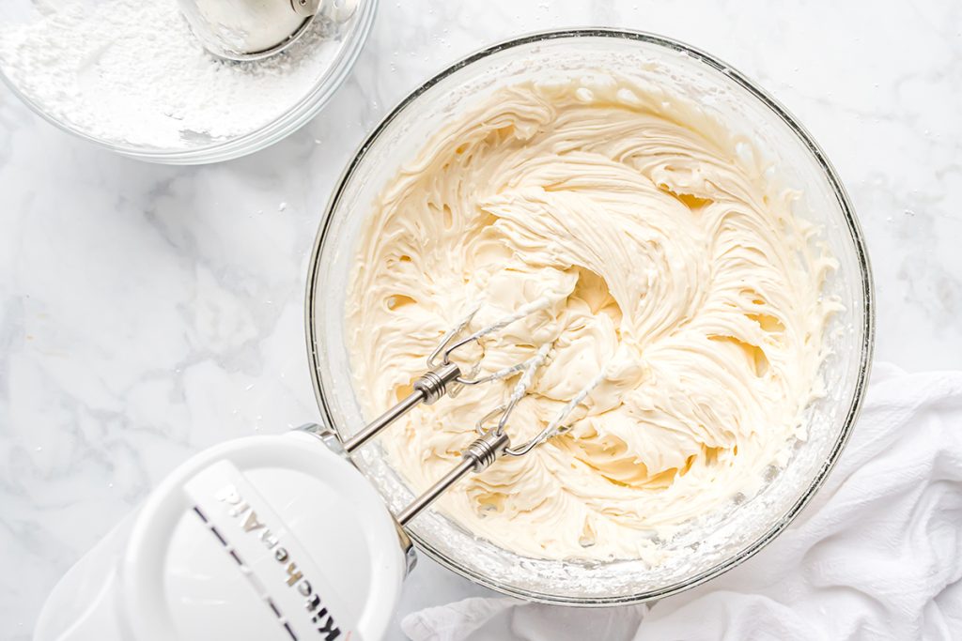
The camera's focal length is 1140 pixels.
Operator: Determine the physical width of the creamy frosting located at (611, 312).
Robot: ~0.215 m.
Operator: With the gripper opened to 0.5 m, will the bowl rim located at (848, 219) fit between the fingers?
Robot: Yes.
Operator: How far is the bowl rim located at (848, 219) away from the beater shaft located at (412, 400)?
Robot: ~0.201 m.
Operator: Camera-to-bowl rim located at (848, 219) range?
Robot: ~0.487 m.
